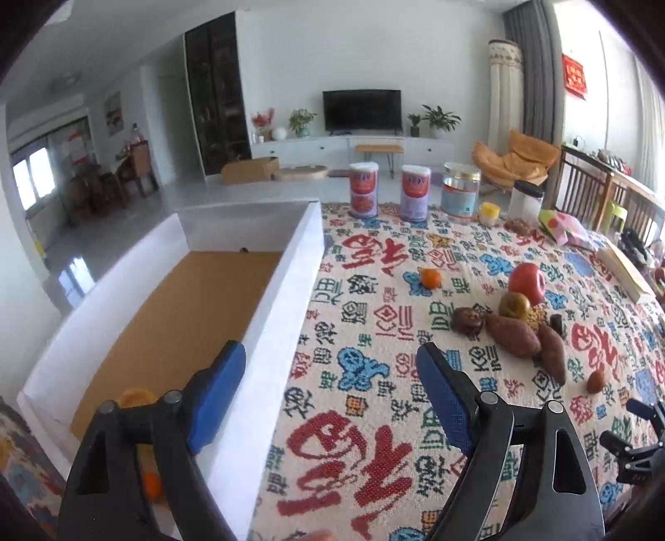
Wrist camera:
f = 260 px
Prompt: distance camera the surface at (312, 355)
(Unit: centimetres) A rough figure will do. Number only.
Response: 29

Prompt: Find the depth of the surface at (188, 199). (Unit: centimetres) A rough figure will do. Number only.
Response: 256

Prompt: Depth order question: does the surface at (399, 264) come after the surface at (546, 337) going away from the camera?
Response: Yes

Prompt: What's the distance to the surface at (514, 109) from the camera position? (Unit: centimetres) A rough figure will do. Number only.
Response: 170

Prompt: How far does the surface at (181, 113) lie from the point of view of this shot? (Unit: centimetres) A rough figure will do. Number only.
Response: 328

